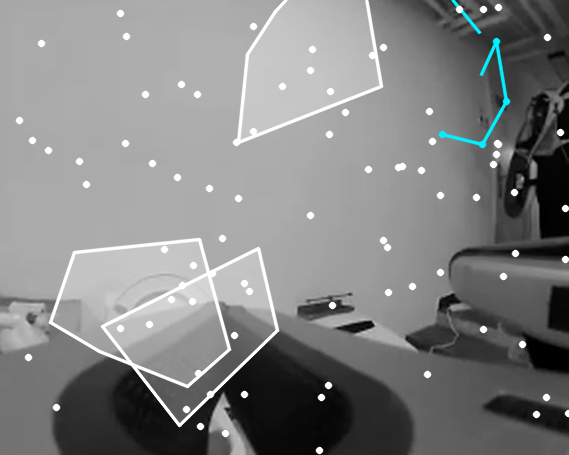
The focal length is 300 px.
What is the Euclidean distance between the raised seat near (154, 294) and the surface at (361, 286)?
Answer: about 115.9 centimeters
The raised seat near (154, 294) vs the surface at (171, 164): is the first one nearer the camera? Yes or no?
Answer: yes
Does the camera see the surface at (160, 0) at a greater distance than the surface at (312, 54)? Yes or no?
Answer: no
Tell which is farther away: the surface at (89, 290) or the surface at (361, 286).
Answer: the surface at (361, 286)
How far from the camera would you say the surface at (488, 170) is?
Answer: about 251.7 centimeters
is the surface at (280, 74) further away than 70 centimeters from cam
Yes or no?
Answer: yes
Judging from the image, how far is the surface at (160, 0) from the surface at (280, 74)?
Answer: about 63.5 centimeters
